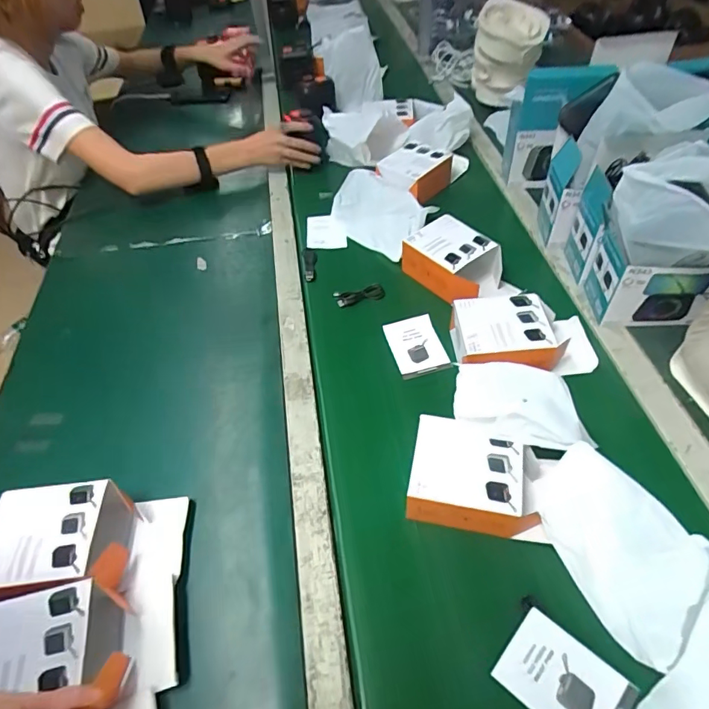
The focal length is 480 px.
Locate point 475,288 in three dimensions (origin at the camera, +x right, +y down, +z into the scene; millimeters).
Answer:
(177, -96, 695)

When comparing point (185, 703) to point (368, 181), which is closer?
point (185, 703)

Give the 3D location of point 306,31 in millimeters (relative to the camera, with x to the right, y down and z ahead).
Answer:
(-152, -1024, 1511)

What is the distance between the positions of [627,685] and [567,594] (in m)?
0.079

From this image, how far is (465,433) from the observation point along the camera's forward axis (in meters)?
0.519

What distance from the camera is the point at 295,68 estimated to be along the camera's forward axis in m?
1.204

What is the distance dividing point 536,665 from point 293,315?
52.8 centimetres

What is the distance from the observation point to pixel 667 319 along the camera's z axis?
66.6 cm

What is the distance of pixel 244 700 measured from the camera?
1.416 ft

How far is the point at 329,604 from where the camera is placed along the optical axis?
0.475 metres

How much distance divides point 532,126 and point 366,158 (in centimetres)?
30.4

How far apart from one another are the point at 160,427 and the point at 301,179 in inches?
23.60

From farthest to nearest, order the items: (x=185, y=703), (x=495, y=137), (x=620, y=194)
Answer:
(x=495, y=137), (x=620, y=194), (x=185, y=703)

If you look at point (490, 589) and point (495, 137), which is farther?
point (495, 137)

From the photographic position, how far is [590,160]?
67.1 cm

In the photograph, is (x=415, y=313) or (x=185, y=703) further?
(x=415, y=313)

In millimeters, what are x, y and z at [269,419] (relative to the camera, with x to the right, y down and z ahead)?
(-108, 83, 611)

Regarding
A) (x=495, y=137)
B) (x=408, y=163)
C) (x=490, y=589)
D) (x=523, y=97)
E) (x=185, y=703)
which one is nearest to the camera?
(x=185, y=703)

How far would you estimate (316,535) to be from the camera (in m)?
0.521

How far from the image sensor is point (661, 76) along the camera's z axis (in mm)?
611

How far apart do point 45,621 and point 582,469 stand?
0.523m

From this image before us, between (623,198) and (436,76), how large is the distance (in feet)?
2.772

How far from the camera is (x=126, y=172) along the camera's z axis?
0.958 meters
